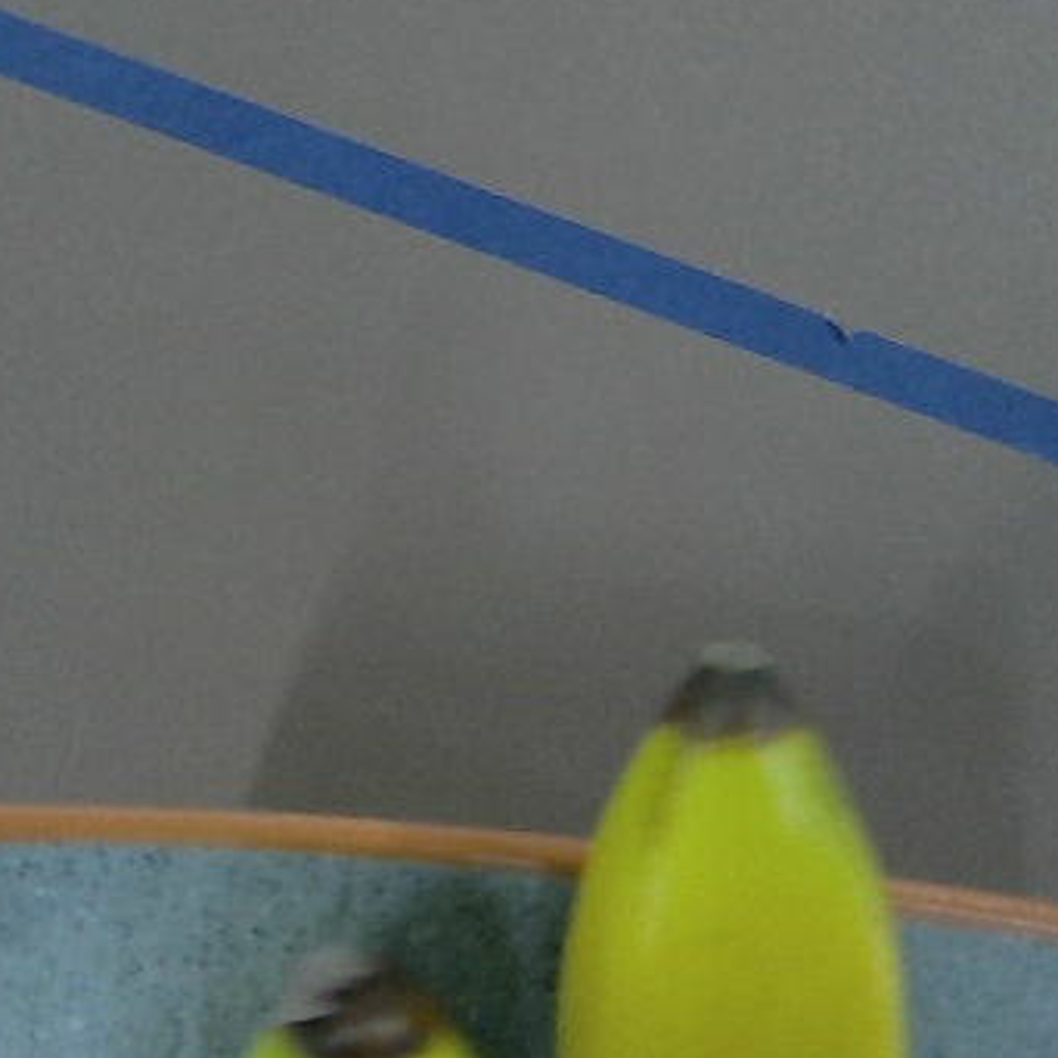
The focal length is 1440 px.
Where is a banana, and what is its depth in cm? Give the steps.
Pixel: (727, 969)
Edge pixels: (575, 905), (888, 905)
Size in pixels = 888 − 575 = 313 px
Physical size ≈ 3.7 cm
Distance from the camera = focal length × physical size / size in pixels = 1440 × 3.7 / 313 = 17.0 cm
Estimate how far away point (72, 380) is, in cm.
23.4
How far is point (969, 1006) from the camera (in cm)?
18.3
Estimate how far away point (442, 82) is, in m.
0.243
